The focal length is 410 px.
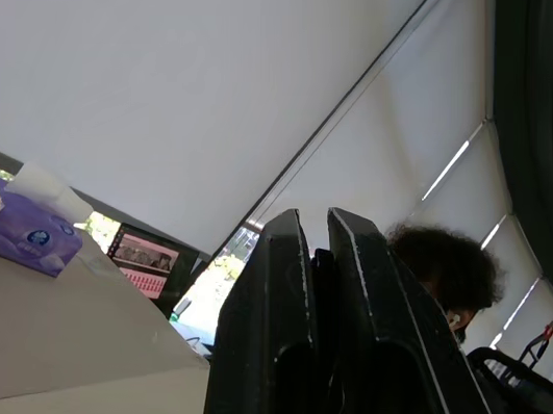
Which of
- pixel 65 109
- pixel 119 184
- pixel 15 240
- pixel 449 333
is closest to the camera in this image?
pixel 449 333

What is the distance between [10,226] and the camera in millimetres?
498

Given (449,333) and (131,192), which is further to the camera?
(131,192)

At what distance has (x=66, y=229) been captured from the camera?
562 mm

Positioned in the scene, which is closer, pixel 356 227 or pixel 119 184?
pixel 356 227

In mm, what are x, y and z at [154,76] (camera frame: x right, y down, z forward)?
(-272, -292, 910)

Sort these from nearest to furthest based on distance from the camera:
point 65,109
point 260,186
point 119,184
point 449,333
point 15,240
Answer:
point 449,333 < point 15,240 < point 65,109 < point 119,184 < point 260,186

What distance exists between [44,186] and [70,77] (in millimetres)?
332

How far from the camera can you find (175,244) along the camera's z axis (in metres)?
1.057

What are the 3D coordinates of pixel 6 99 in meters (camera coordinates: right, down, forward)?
(-0.464, -0.185, 0.699)

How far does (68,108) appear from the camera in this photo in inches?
31.67

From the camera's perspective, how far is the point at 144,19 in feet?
2.711

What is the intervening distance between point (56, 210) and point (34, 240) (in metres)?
0.052

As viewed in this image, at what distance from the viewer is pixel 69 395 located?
15.07 inches

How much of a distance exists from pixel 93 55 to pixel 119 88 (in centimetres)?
9.1

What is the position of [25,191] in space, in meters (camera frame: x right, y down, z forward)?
(-0.320, -0.019, 0.522)

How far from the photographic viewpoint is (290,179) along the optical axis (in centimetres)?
139.0

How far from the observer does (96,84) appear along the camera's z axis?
2.709 ft

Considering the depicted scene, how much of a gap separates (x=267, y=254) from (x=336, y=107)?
54.37 inches

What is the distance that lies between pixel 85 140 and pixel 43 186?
0.360 m

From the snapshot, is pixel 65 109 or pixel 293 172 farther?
pixel 293 172

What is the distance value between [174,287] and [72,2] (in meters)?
0.703

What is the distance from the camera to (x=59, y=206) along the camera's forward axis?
1.843 feet
